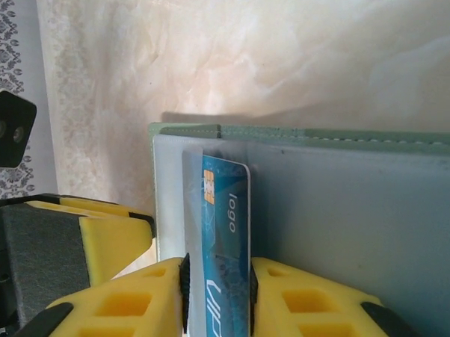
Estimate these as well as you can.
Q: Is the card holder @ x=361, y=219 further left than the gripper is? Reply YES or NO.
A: NO.
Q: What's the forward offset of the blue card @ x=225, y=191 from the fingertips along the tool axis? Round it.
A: 1 cm ahead.
